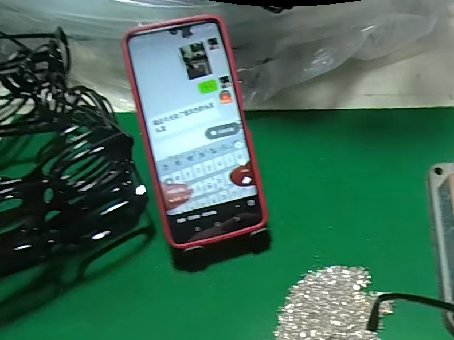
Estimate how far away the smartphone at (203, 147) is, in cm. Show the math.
Edge pixels: (170, 20), (222, 241)
Real size parallel to the image plane ≈ 17.4 cm
Size in the image = √((222 - 170)² + (241 - 20)²) = 227 px
Focal length ≈ 370 px
Distance from the camera = focal length · real size / size in the image = 370 · 17.4 / 227 = 28.4 cm
